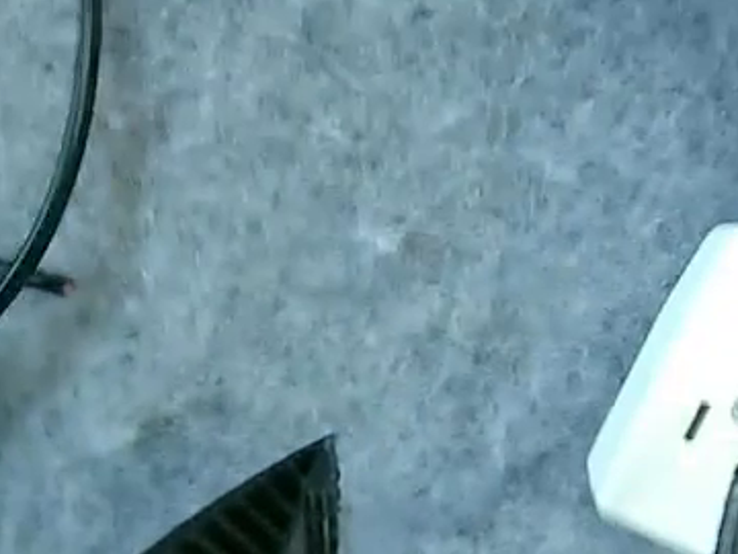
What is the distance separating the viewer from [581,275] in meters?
0.16

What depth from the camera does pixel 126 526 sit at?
18.9 cm

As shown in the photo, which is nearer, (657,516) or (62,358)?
(657,516)

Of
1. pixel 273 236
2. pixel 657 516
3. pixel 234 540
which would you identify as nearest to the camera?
pixel 234 540

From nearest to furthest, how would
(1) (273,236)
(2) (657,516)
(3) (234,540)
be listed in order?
(3) (234,540)
(2) (657,516)
(1) (273,236)

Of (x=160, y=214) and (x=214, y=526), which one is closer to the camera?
(x=214, y=526)

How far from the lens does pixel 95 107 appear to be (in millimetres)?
169

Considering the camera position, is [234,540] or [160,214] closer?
[234,540]

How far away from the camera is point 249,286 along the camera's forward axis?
171 mm

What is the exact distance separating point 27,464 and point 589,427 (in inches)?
4.45

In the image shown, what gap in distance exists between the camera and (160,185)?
6.68 inches

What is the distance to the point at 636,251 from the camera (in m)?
0.16

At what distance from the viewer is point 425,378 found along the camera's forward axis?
168 mm

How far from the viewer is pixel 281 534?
0.359ft

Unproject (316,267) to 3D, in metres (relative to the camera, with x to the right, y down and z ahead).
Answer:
(-0.009, -0.002, 0.168)

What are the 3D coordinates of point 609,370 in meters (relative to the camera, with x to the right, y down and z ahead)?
(0.042, 0.016, 0.161)

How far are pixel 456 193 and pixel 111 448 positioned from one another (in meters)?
0.09

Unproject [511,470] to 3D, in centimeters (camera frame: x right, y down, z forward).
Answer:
(2.6, 3.6, 16.9)

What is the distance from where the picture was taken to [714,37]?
0.480ft

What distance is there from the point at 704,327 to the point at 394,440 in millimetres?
62

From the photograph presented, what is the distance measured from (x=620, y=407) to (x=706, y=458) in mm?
18

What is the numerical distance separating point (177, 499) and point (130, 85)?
81 mm

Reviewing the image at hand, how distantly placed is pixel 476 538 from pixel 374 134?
3.07 inches
